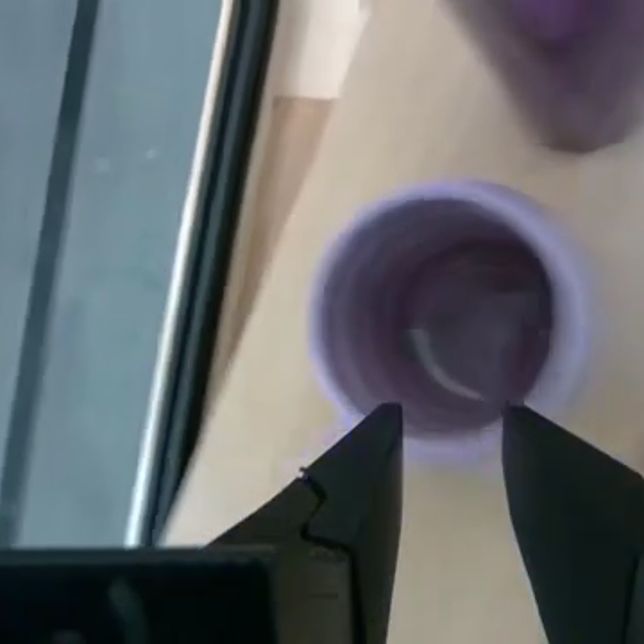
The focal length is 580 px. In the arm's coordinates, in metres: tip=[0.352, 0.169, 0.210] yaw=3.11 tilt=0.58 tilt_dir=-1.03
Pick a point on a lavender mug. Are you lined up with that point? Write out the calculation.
Lavender mug: pixel (449, 331)
Going straight down, the gripper lands at: (543, 414)
Gap right in the image ≈ -0.040 m
Gap up in the image ≈ 0.038 m
Image right, in the arm's axes = (cos(yaw), sin(yaw)) = (cos(3.11), sin(3.11)) = (-1.000, 0.032)
Image up, in the arm's axes = (-sin(yaw), cos(yaw)) = (-0.032, -1.000)
Move = gap right · image right + gap up · image up = -0.040 · (-1.000, 0.032) + 0.038 · (-0.032, -1.000) = (0.039, -0.039) m
Goal = tip + move = (0.352, 0.169) + (0.039, -0.039) = (0.391, 0.130) m
Distance to move = √(0.039² + (-0.039)²) = 0.055 m
Lined up (within 0.02 m)? 0.055 ≥ 0.02, so no
